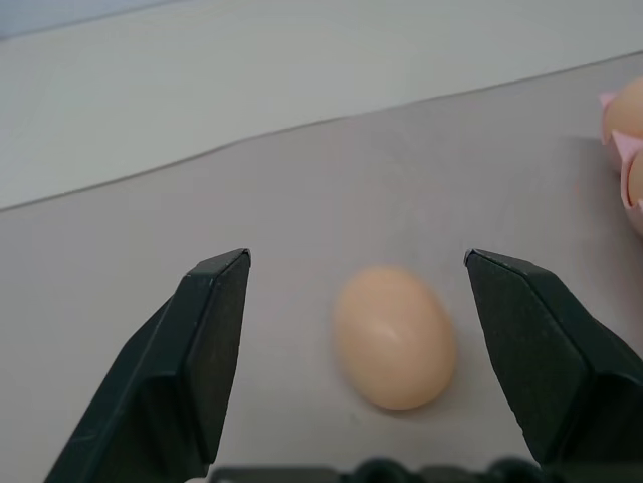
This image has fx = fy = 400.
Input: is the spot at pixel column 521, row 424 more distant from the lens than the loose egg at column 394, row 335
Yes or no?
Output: no
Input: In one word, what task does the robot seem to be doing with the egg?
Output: Picking
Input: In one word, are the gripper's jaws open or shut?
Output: Open
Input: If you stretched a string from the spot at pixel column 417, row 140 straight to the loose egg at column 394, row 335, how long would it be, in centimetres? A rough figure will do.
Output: approx. 15 centimetres
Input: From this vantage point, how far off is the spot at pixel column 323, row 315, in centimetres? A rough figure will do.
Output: approx. 16 centimetres
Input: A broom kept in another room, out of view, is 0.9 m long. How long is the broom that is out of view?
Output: It is 0.9 m long.
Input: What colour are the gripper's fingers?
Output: The gripper's fingers are black.
